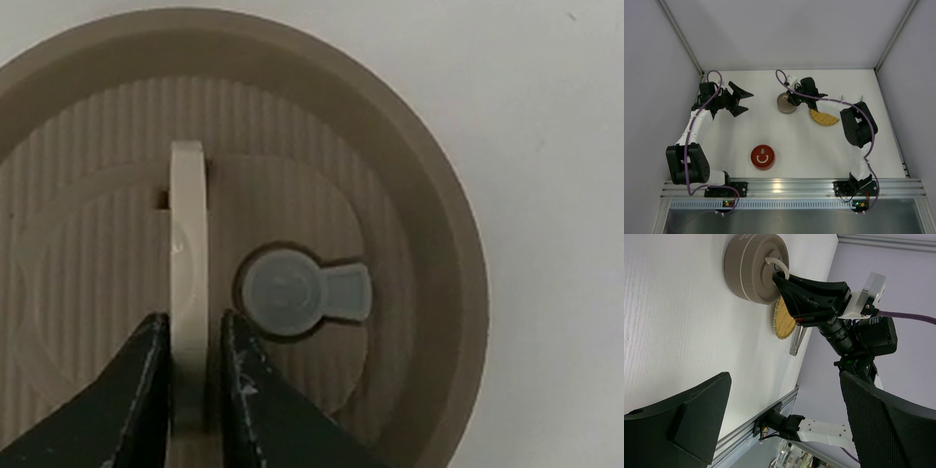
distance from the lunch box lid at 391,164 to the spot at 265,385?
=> My estimate is 66 mm.
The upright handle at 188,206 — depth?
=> 131 mm.
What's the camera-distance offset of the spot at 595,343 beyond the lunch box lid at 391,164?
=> by 64 mm
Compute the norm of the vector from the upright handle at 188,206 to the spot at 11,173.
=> Somewhere around 47 mm.
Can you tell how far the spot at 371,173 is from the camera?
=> The depth is 165 mm.
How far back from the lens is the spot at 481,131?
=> The camera is 233 mm from the spot at 481,131.
